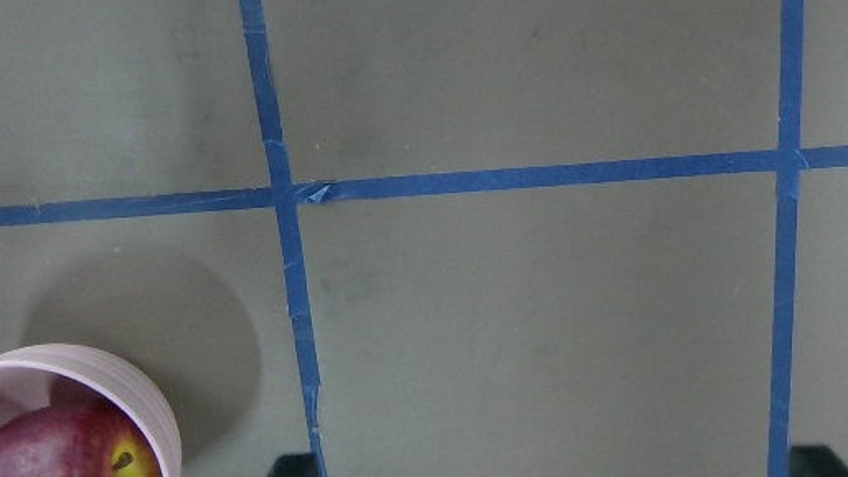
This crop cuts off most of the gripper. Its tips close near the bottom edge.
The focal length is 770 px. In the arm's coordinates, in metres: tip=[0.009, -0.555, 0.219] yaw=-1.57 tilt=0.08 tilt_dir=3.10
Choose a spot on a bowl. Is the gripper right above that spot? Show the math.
Bowl: pixel (14, 383)
Spot straight below the gripper: (521, 235)
Error right in the image ≈ -0.249 m
Error up in the image ≈ -0.069 m
Image right, in the arm's axes = (cos(yaw), sin(yaw)) = (cos(-1.57), sin(-1.57)) = (0.001, -1.000)
Image up, in the arm's axes = (-sin(yaw), cos(yaw)) = (1.000, 0.001)
Move = error right × image right + error up × image up = -0.249 × (0.001, -1.000) + (-0.069) × (1.000, 0.001) = (-0.069, 0.249) m
Target = tip + move = (0.009, -0.555) + (-0.069, 0.249) = (-0.060, -0.306) m
Length of the move = √((-0.069)² + 0.249²) = 0.258 m
Lined up (within 0.02 m)? 0.258 ≥ 0.02, so no
